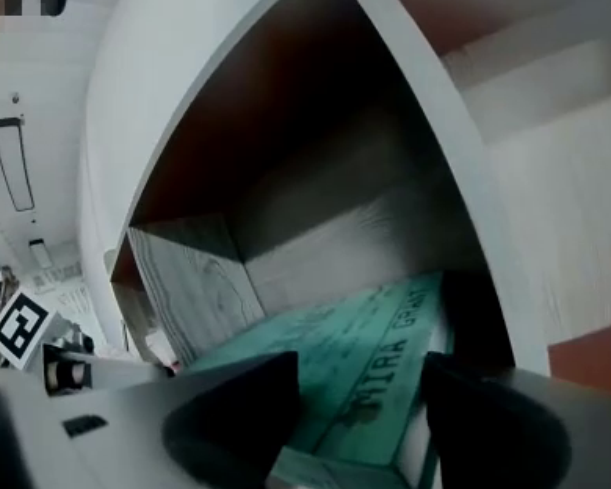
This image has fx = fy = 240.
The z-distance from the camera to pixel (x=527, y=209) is 12cm.
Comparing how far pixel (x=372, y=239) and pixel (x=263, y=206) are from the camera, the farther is pixel (x=263, y=206).
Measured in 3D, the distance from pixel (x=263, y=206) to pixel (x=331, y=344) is 21cm.
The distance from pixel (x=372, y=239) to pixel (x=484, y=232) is 16cm.
